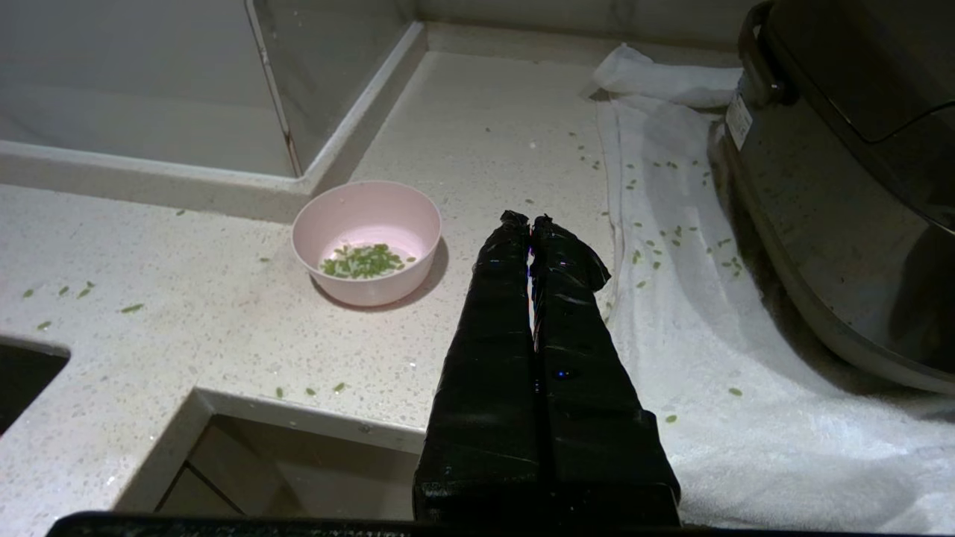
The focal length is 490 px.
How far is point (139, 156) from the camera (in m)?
0.45
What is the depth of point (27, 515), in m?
0.28
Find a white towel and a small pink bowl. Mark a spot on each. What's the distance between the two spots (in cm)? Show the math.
White towel: at (810, 448), depth ≈ 31.9 cm
Small pink bowl: at (376, 211), depth ≈ 44.2 cm
Gap across the image ≈ 35.7 cm
Depth gap = 44.2 − 31.9 = 12.3 cm
Straight-line distance = √(gap across the image² + depth gap²) = √(35.7² + 12.3²) = 37.8 cm
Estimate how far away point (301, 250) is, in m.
0.39
